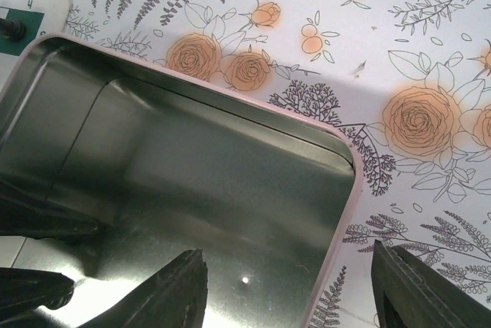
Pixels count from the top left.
how to center the jaws on the black pawn? left or right, up or down, how much
Give it in cm. Answer in a sentence.
Getting the TCP in line with the black pawn takes 21.7 cm to the left and 5.8 cm up.

Which way, and how far, should the hand shift sideways to be centered on the board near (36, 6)? Give it in cm. Answer in a sentence.
Laterally, the board lies away from the gripper tips by 20.4 cm to the left.

How much reach is still needed along the approach axis to get level with the black pawn? Give it in cm. Answer in a sentence.
The axial distance from the jaws to the black pawn is 17.6 cm.

how far forward along the gripper's pointing direction is the board relative to the finger tips
Give it in cm. Answer in a sentence.
The approach depth from the fingertips to the board is about 19.1 cm.

Teleop question: on the wrist feed, do I drive up or down to aim at the board? Answer in a sentence.
In image space, the end effector points at the board after moving up.

